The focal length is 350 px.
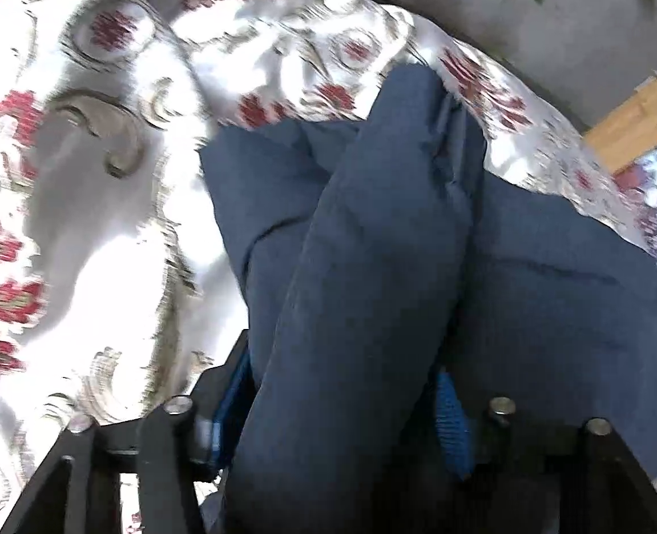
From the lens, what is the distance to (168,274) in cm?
16.5

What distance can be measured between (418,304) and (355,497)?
0.185 ft

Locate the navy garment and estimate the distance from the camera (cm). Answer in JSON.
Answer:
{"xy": [553, 295], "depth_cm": 13.4}

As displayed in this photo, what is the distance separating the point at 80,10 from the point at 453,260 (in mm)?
243

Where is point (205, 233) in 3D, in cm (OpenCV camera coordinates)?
(-6.7, -1.7, 18.1)

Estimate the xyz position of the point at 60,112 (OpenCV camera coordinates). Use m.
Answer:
(-0.139, -0.076, 0.127)

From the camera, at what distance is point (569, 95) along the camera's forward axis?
1.677 meters

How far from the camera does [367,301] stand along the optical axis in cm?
9.0

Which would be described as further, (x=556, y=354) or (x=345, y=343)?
(x=556, y=354)

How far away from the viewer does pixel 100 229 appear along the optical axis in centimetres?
15.8

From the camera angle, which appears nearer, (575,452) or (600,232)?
(575,452)

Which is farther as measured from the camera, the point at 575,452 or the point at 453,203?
the point at 453,203

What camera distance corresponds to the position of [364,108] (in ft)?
0.986

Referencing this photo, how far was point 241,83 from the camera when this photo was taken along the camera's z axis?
25.5 centimetres

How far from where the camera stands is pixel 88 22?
132 millimetres

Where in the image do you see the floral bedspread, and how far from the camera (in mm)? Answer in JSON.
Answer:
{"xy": [51, 180], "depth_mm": 131}

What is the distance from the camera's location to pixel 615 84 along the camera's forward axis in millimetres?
1455

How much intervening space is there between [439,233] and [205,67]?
256mm

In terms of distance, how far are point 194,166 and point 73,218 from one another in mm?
77
